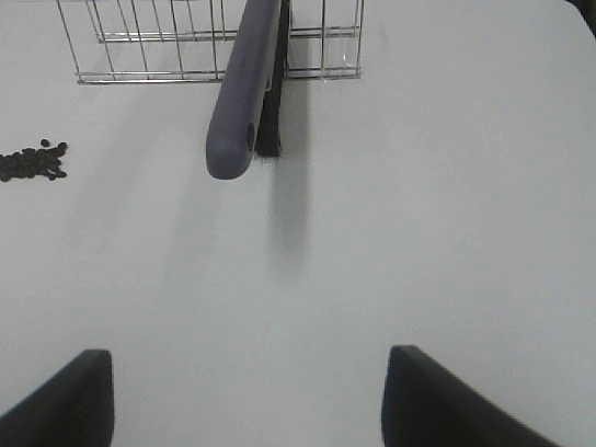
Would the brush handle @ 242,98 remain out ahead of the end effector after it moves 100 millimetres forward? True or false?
true
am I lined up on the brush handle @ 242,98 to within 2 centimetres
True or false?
false
